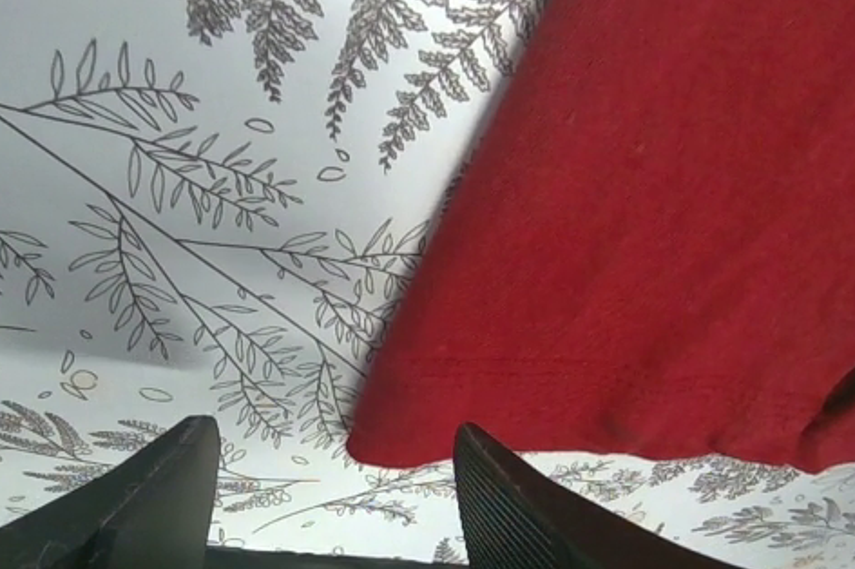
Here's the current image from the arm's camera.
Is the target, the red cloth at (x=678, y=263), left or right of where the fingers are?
right
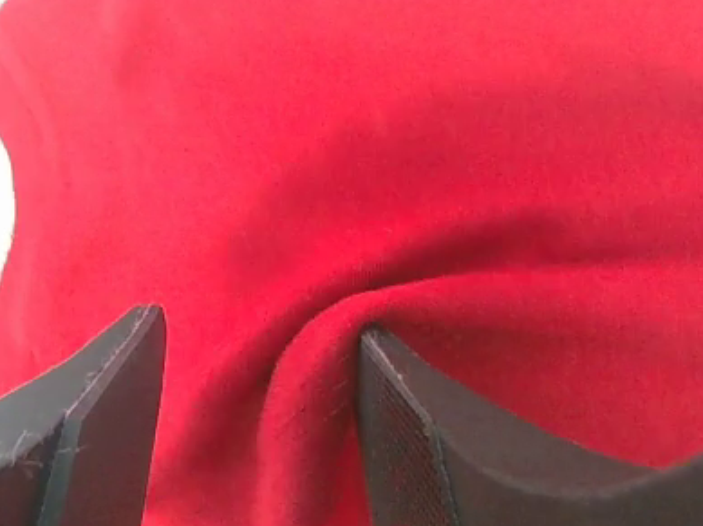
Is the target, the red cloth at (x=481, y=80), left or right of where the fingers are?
right
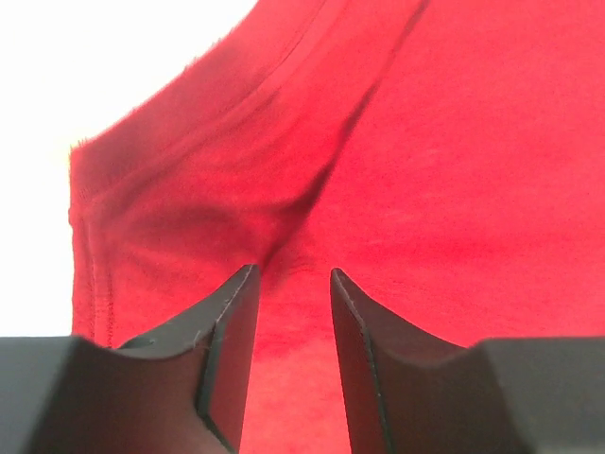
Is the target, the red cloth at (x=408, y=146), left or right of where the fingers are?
right
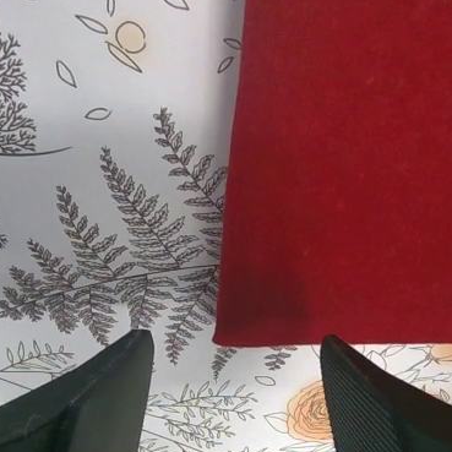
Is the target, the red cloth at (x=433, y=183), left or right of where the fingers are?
right
